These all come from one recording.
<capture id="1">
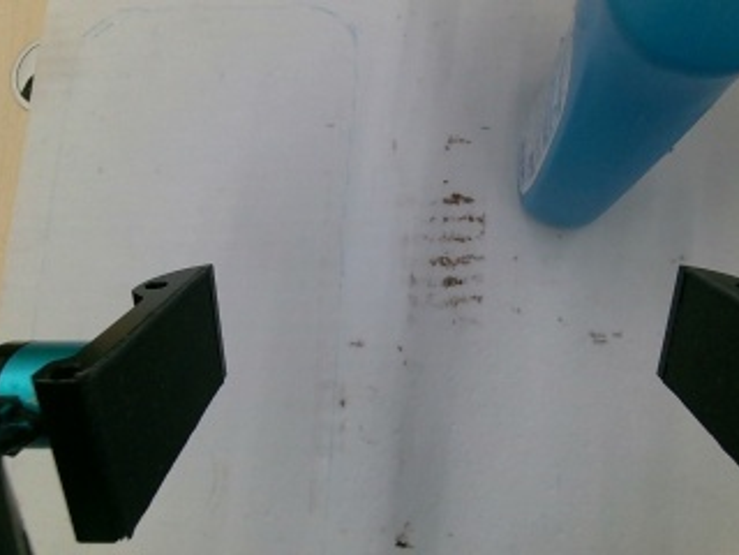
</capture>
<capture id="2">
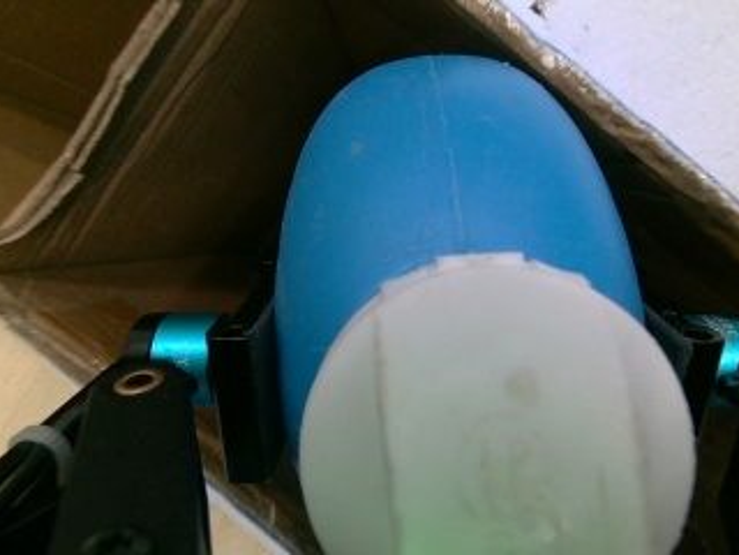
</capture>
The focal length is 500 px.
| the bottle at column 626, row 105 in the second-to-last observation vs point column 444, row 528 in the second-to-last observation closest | the bottle at column 626, row 105 in the second-to-last observation |
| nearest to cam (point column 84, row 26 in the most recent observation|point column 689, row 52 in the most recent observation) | point column 84, row 26 in the most recent observation |
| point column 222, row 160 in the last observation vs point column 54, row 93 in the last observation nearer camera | point column 222, row 160 in the last observation |
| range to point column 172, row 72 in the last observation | 5 inches |
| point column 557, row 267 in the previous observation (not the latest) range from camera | 10 inches |
